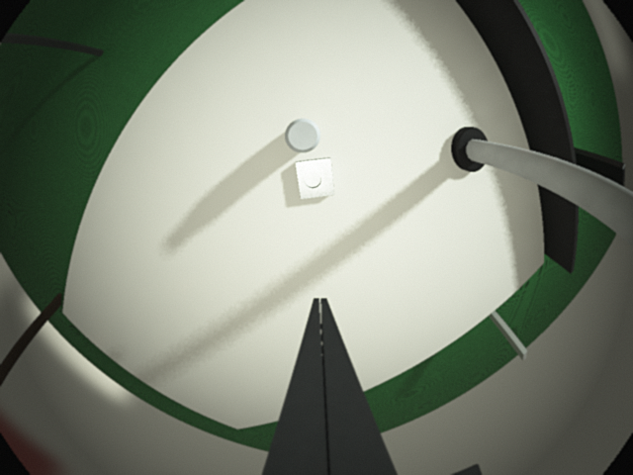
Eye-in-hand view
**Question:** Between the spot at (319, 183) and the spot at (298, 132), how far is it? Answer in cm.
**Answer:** roughly 16 centimetres

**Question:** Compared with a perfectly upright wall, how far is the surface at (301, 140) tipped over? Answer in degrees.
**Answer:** roughly 90 deg

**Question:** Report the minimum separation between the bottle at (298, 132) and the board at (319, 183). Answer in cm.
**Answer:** roughly 2 centimetres

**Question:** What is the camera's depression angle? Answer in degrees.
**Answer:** roughly 64 deg

